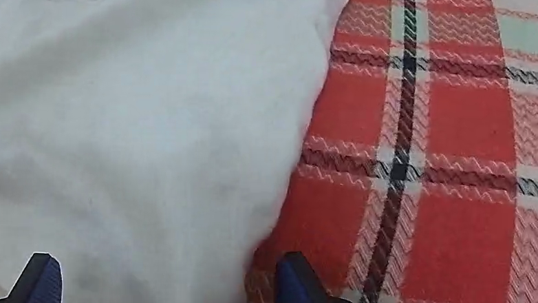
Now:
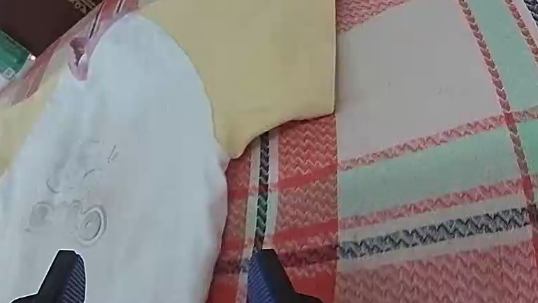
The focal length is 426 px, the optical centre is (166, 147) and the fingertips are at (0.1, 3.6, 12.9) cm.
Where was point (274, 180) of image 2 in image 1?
[422, 0]
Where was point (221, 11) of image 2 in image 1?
out of view
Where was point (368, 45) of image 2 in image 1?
out of view
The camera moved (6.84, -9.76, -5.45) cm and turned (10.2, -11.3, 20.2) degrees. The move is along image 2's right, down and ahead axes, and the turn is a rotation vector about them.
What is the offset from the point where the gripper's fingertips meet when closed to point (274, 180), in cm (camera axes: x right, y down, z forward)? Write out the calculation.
Same point in image 1: (422, 0)
Lens distortion: too large to triangulate
Depth by eye: about 20.5 cm
Right of the camera = (x - centre x) * depth / focal length = (274 - 166) * 20.5 / 426 = 5.2 cm
Down from the camera = (y - centre y) * depth / focal length = (180 - 147) * 20.5 / 426 = 1.6 cm
Offset = (right, down, depth) - fingertips = (5.2, 1.6, 20.5) - (0.1, 3.6, 12.9) = (5.1, -2.0, 7.6) cm
Between the fingers? no
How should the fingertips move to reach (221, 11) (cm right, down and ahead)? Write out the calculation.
Same point in image 1: out of view, so can't triangulate
Depth by eye: about 27.7 cm
Right of the camera: about 3.7 cm
Down from the camera: about -9.3 cm
Offset = (right, down, depth) - fingertips = (3.7, -9.3, 27.7) - (0.1, 3.6, 12.9) = (3.6, -12.9, 14.8) cm
Between the fingers? no
